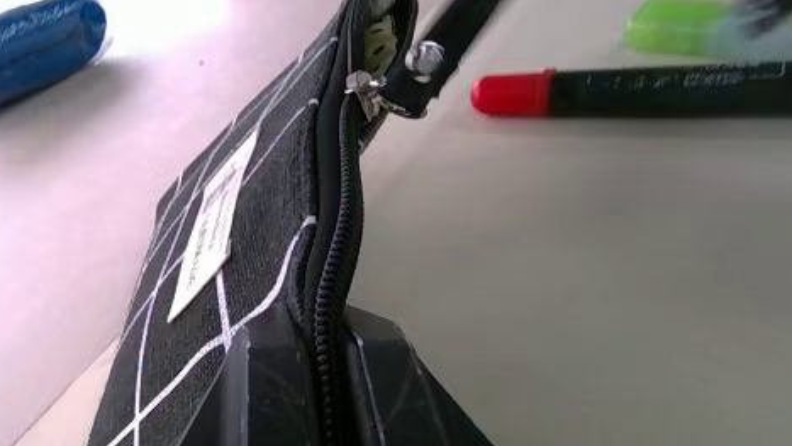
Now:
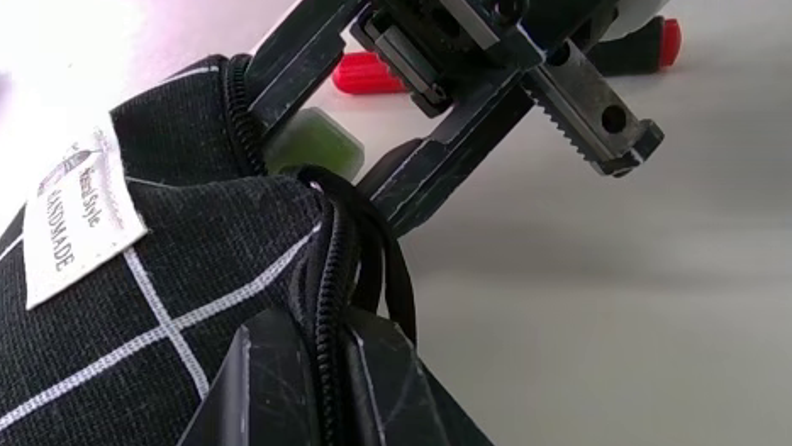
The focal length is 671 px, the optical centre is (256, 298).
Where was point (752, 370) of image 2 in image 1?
out of view
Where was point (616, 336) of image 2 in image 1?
[771, 390]
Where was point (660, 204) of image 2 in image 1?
out of view
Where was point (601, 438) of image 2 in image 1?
out of view
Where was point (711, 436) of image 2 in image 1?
out of view
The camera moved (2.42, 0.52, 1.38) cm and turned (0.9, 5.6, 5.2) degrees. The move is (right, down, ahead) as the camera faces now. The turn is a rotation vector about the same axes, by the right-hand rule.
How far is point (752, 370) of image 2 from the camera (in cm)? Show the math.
In image 1: out of view, so can't triangulate
Estimated depth ≈ 13.3 cm
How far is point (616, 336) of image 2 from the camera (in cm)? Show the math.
In image 1: (771, 390)
Lens distortion: too large to triangulate
Estimated depth ≈ 14.8 cm
